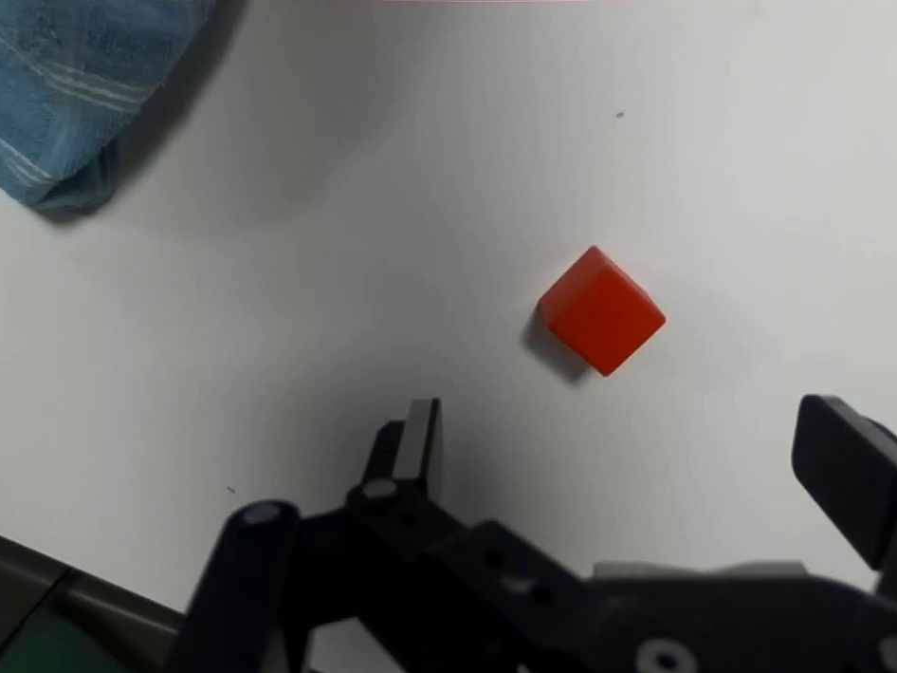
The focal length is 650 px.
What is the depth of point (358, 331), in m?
0.417
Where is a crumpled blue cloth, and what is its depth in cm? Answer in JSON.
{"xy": [51, 85], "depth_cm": 31.3}
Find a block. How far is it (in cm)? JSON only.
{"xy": [602, 312], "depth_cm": 36.6}
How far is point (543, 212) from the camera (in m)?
0.392
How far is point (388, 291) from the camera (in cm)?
40.8
